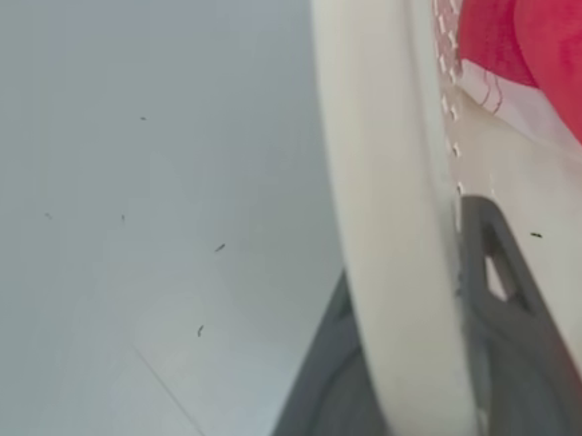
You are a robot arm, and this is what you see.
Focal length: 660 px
(1) What's the z-distance of the spot at pixel x=170, y=87 from the camera?
Solution: about 30.6 centimetres
(2) Find the distance between the spot at pixel x=3, y=345 and the camera.
Solution: about 31.3 centimetres
(3) Camera-to-spot at pixel x=278, y=232 range?
Solution: about 29.0 centimetres
